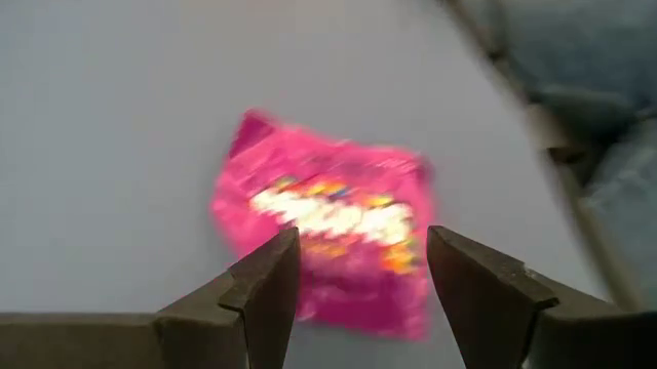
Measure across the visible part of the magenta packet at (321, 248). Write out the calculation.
Physical size ~ 7.1 cm
Edges: (303, 320), (350, 141)
Size in pixels = sqrt((350 - 303)**2 + (320 - 141)**2) = 185 px
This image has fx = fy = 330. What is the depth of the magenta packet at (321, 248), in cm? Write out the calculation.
Depth = focal length * physical size / size in pixels = 330 * 7.1 / 185 = 12.7 cm
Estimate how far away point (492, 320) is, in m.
0.070
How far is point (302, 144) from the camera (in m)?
0.133
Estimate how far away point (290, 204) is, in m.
0.120
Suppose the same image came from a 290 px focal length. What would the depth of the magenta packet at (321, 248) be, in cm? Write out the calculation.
Depth = focal length * physical size / size in pixels = 290 * 7.1 / 185 = 11.1 cm
